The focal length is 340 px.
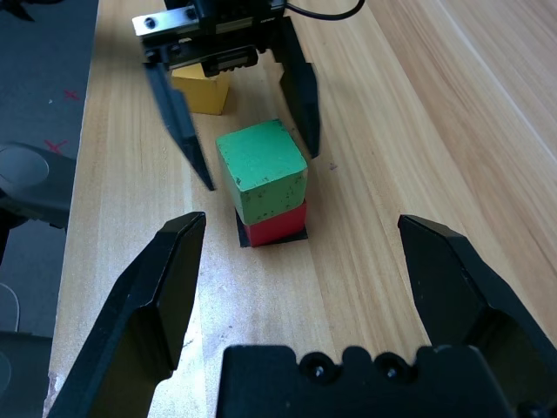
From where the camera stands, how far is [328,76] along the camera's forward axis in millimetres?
342

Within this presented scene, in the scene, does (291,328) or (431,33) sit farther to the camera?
(431,33)

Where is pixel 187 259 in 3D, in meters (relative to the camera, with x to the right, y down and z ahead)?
(-0.026, 0.016, 0.105)

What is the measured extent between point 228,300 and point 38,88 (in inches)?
63.81

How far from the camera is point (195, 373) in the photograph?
0.205 metres

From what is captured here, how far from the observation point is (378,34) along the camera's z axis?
0.376 metres

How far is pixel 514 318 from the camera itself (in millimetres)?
75

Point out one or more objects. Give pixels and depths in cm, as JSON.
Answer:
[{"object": "green block", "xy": [261, 166], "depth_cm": 19.3}, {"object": "red block", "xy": [273, 225], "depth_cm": 22.9}]

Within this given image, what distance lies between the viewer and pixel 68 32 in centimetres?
160.8

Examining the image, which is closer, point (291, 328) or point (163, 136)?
point (291, 328)

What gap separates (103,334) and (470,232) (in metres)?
0.251

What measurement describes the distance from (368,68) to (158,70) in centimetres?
23.9

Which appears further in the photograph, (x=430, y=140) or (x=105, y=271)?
(x=430, y=140)

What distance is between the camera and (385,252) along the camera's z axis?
242 mm

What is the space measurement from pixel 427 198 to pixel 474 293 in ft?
0.648

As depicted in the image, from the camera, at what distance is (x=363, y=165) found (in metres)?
0.285

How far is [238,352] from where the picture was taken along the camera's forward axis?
2.44 inches

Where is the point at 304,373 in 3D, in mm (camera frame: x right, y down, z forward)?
(5, 28, 59)
